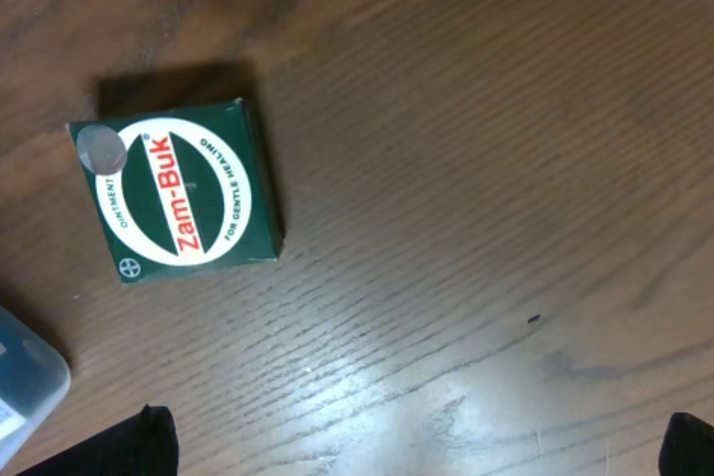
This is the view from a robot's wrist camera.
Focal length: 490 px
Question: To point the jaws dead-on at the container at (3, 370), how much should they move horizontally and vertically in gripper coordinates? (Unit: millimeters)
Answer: 173 millimeters left, then 51 millimeters down

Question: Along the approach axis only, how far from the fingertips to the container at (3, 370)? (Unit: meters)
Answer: About 0.093 meters

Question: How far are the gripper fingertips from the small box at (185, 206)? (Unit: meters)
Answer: About 0.135 meters

